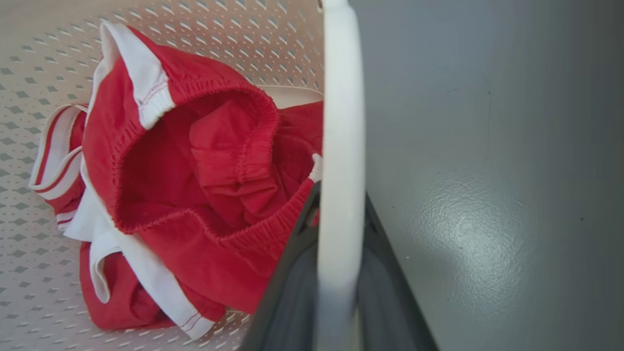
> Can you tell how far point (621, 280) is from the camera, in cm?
It's 17.6 cm away.
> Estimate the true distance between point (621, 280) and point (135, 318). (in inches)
The distance is about 12.1 in.
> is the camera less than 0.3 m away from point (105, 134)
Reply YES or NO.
YES
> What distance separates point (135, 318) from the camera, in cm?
Approximately 19.1 cm.
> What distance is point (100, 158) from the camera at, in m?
Depth: 0.164 m.
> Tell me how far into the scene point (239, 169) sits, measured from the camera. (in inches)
I'd estimate 6.7 in.
